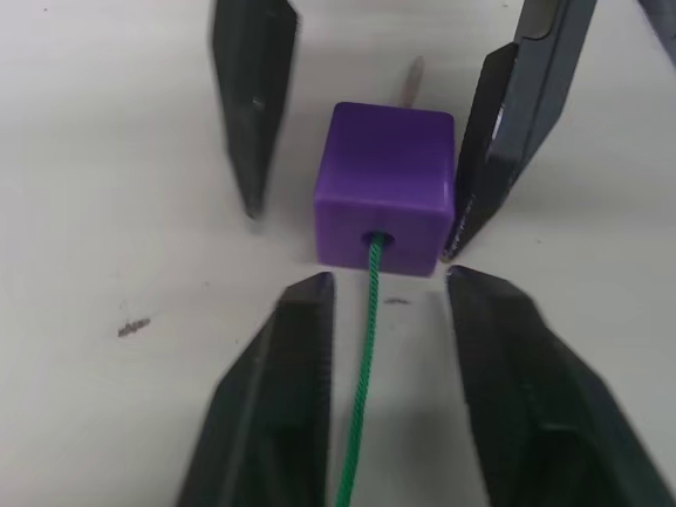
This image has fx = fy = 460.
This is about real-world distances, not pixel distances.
The direct distance between point (243, 239) and point (393, 224) works out to 42 mm.
The camera's distance to point (243, 239) comes out to 119 mm.
Measured from the camera, point (398, 362) is 100 mm away.
Along the camera's viewing axis, point (393, 224) is 97 mm out.
The camera sees point (397, 137) at a depth of 103 mm.
